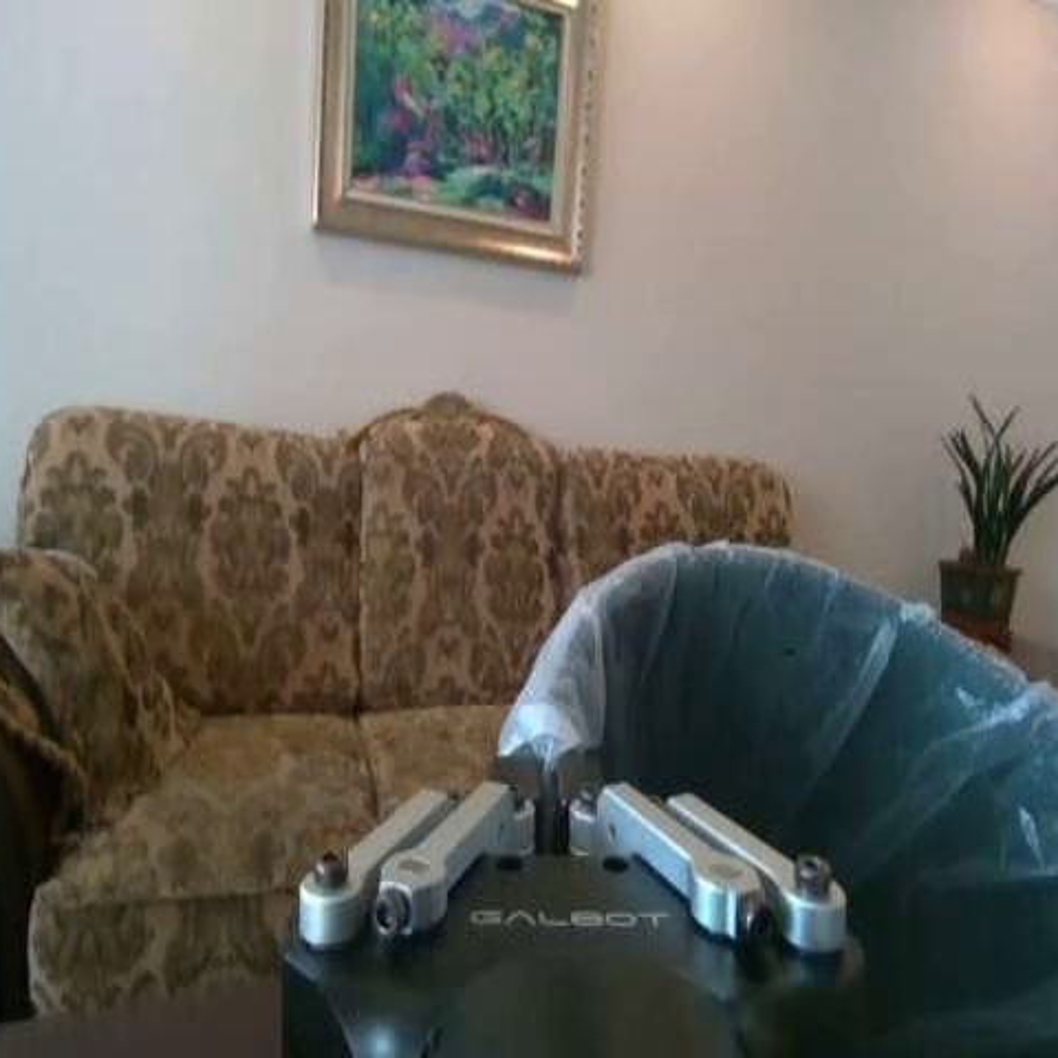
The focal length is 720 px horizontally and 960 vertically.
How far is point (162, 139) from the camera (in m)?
1.853
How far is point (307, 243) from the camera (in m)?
1.981
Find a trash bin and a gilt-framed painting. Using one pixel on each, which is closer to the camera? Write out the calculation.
Trash bin: pixel (1021, 880), depth ≈ 27.0 cm
Gilt-framed painting: pixel (452, 100), depth ≈ 205.6 cm
Comparison: 27.0 < 205.6
Answer: trash bin
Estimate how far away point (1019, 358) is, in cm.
288.3
